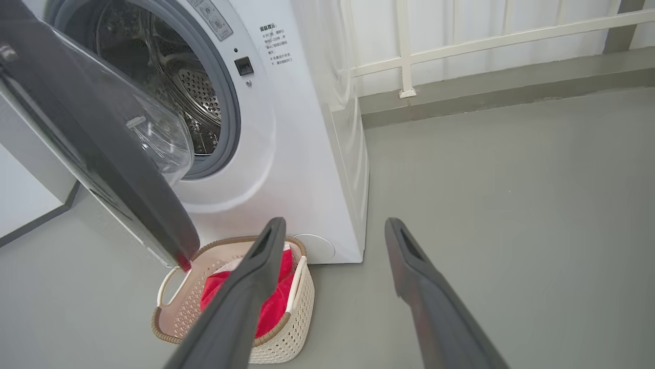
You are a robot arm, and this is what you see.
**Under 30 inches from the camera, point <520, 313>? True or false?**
True.

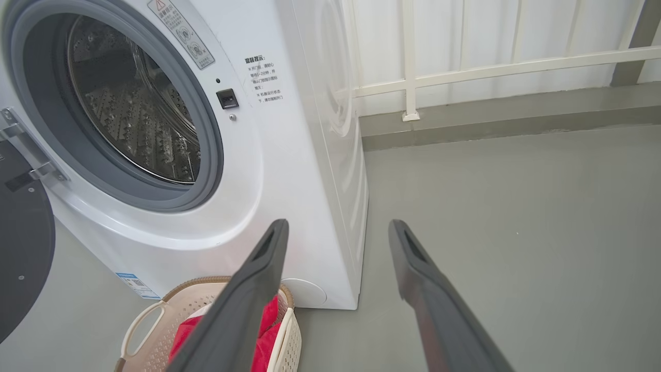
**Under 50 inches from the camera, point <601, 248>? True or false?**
True.

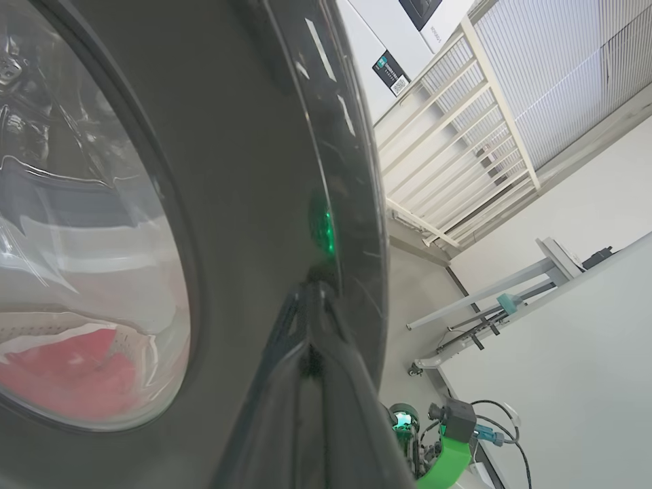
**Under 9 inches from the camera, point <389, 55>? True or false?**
False.

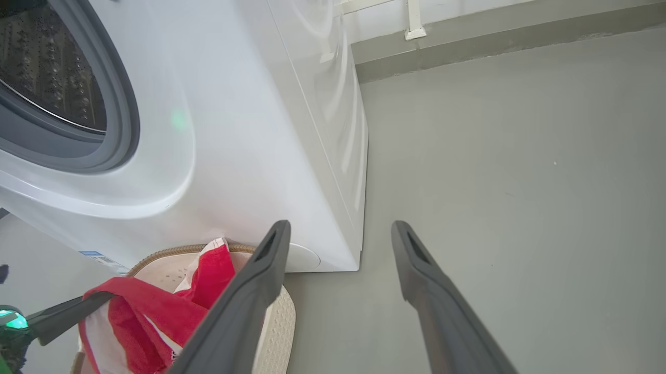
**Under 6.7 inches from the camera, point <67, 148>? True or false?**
False.

